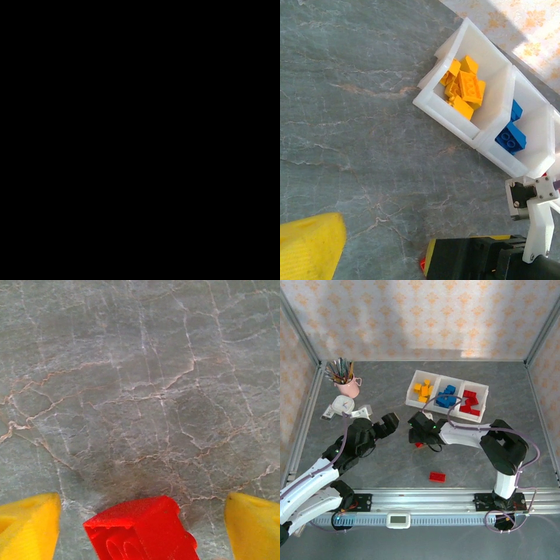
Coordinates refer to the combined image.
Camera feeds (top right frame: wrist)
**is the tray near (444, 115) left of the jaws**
Yep

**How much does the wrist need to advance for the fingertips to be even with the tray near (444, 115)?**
About 0.243 m along the axis.

